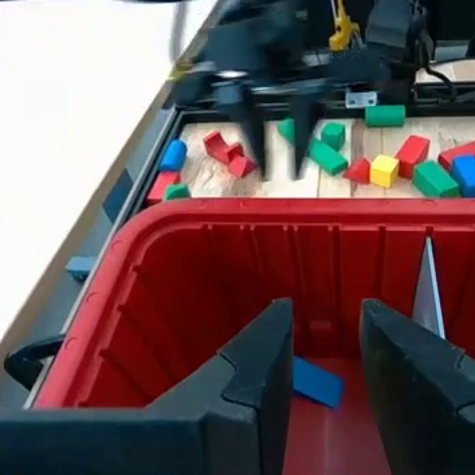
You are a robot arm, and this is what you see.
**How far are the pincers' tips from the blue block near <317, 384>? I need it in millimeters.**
Measured at the fingertips, my distance to the blue block near <317, 384> is 319 millimeters.

